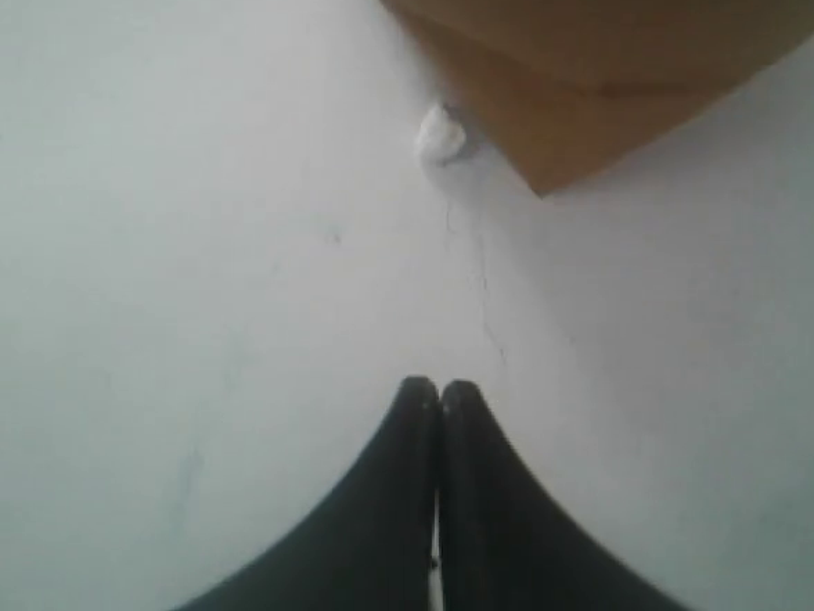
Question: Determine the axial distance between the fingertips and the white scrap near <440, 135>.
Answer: 0.189 metres

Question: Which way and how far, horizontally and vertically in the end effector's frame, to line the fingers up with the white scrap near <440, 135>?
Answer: right by 0.007 metres, up by 0.021 metres

